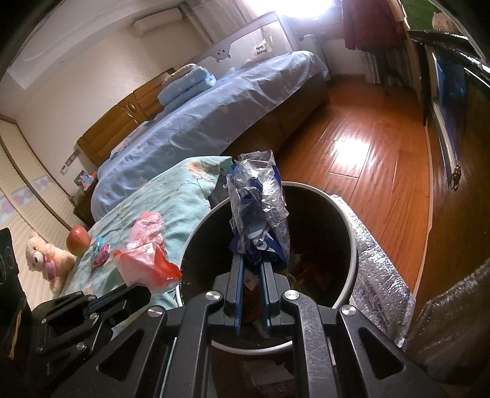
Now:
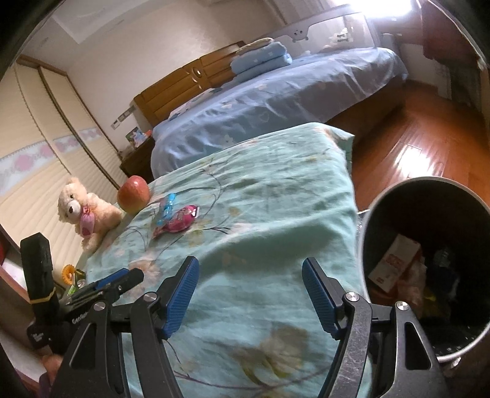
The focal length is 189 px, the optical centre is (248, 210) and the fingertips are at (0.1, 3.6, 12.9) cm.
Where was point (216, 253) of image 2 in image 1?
[112, 275]
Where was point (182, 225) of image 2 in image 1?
[101, 259]
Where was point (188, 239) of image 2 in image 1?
[105, 268]
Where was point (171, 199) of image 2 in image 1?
[98, 241]
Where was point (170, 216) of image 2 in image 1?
[96, 254]
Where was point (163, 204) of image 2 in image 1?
[94, 246]
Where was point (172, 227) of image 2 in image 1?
[98, 261]
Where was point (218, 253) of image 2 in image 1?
[113, 274]
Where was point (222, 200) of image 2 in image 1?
[122, 238]
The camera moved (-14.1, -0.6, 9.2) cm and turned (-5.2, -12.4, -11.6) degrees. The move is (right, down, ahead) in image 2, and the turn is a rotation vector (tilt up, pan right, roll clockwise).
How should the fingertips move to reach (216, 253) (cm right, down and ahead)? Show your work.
Match in image 1: (112, 275)
Lens distortion: too large to triangulate
Depth: about 18.9 cm
Right of the camera = (x - centre x) * depth / focal length = (216 - 248) * 18.9 / 189 = -3.2 cm
Down from the camera = (y - centre y) * depth / focal length = (253 - 210) * 18.9 / 189 = 4.3 cm
Offset = (right, down, depth) - fingertips = (-3.2, 4.3, 18.9) - (0.1, 3.6, 12.9) = (-3.3, 0.7, 6.0) cm
If I closed now, would that point be between the fingertips? no
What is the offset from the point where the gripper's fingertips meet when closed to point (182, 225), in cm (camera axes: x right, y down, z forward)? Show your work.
Match in image 1: (101, 259)
Lens distortion: too large to triangulate
Depth: about 25.5 cm
Right of the camera: about -9.4 cm
Down from the camera: about 2.1 cm
Offset = (right, down, depth) - fingertips = (-9.4, 2.1, 25.5) - (0.1, 3.6, 12.9) = (-9.5, -1.5, 12.6) cm
If I closed now, would that point be between the fingertips? no
